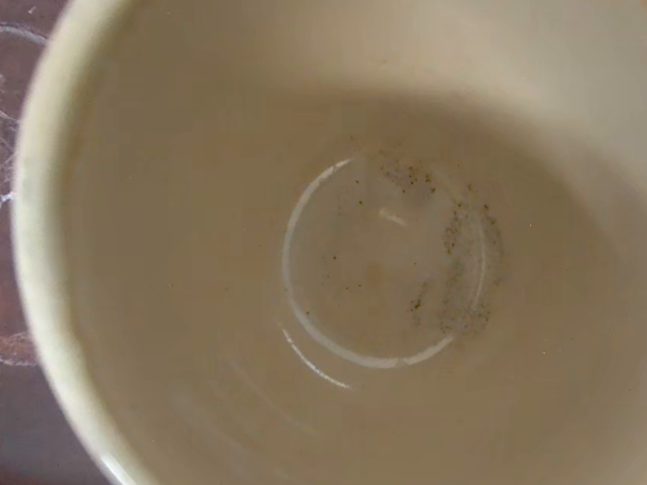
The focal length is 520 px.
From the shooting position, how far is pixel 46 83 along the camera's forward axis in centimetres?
6.2

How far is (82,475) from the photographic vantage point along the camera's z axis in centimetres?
17.2

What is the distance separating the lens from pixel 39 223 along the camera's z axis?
0.06 m

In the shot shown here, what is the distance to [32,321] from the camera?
0.200 ft

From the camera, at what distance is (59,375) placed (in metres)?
0.06

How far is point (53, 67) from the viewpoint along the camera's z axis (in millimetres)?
62
